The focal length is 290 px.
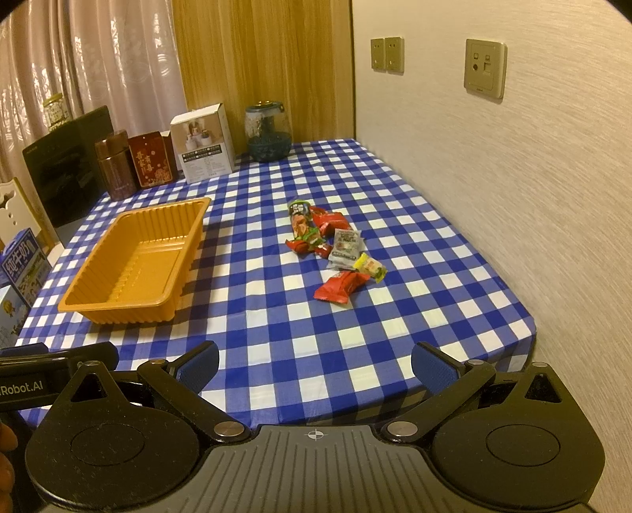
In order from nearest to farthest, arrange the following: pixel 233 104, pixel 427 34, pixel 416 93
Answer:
1. pixel 427 34
2. pixel 416 93
3. pixel 233 104

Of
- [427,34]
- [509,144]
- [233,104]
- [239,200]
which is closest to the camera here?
[509,144]

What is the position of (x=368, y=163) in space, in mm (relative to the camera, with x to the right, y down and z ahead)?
(137, -280, 715)

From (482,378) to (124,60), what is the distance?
190.2cm

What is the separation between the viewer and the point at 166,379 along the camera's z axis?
0.246 ft

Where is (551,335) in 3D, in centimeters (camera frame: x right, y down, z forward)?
(30.6, 8.1, 28.6)

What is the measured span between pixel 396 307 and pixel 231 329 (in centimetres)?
21.1

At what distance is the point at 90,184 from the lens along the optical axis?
802mm

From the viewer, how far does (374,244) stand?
466mm

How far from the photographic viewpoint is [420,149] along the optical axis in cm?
54.2

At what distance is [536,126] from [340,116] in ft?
2.264

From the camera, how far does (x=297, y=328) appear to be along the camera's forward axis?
13.88 inches

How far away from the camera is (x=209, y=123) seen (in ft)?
2.091

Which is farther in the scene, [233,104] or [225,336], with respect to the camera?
[233,104]

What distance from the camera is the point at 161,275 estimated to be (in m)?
0.451

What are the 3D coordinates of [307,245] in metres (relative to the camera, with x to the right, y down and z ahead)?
(-0.011, -0.042, 0.454)

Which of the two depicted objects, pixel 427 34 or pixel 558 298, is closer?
pixel 558 298

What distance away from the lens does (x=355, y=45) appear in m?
0.673

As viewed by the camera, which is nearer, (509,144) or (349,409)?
(349,409)

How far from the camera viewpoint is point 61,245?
90.5 cm

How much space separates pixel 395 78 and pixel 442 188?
11.27 inches

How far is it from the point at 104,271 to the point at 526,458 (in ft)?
1.858

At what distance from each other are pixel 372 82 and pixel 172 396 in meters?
0.821
